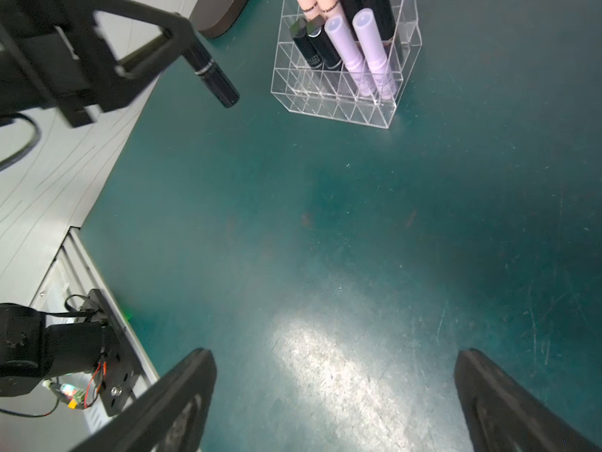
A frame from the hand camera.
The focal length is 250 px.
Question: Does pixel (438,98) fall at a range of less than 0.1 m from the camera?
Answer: No.

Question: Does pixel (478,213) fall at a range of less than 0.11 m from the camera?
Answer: No.

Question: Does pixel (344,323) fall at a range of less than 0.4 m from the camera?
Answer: Yes.

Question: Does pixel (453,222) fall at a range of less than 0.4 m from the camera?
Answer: Yes.

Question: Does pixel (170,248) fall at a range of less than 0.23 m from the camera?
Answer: No.

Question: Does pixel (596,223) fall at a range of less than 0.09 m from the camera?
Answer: No.

